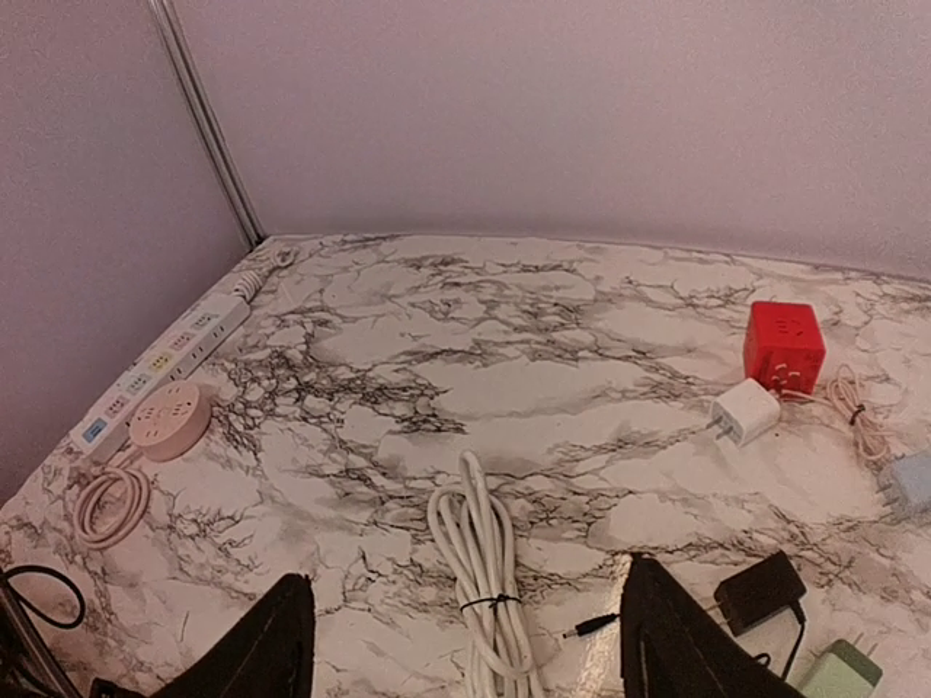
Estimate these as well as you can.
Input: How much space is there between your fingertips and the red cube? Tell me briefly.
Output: I estimate 35.7 cm.
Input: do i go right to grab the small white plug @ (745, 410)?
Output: yes
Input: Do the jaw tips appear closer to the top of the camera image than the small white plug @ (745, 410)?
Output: No.
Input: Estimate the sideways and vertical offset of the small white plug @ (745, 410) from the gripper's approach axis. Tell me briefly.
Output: You'd move 22.4 cm to the right and 10.6 cm down.
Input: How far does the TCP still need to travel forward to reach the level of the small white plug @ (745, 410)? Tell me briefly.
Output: The small white plug @ (745, 410): 22.1 cm.
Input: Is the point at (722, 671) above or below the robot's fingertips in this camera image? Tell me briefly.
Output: The point at (722, 671) appears below the robot's fingertips in the camera image.
